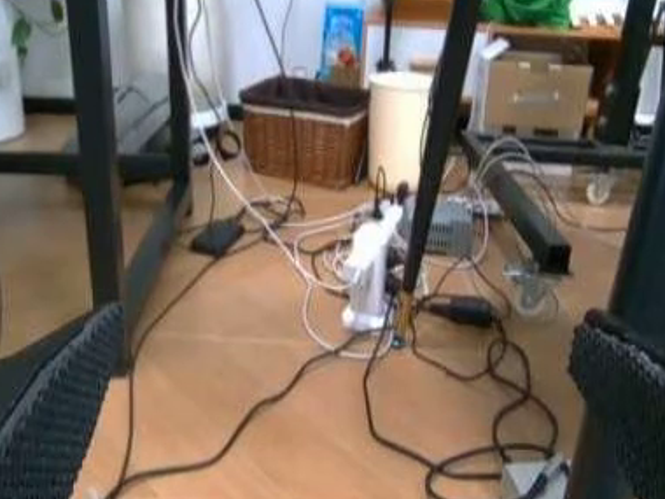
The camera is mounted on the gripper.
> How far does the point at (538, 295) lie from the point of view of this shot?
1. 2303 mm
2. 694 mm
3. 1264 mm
3.
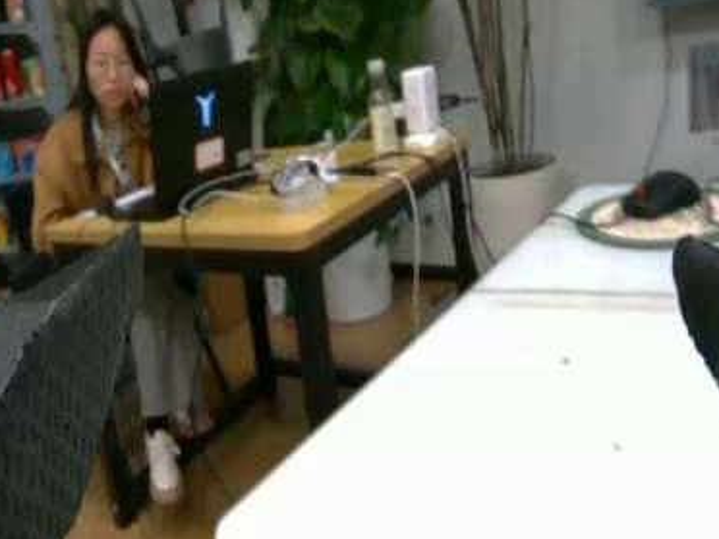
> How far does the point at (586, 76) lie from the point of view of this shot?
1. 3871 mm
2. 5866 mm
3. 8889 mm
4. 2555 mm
4.
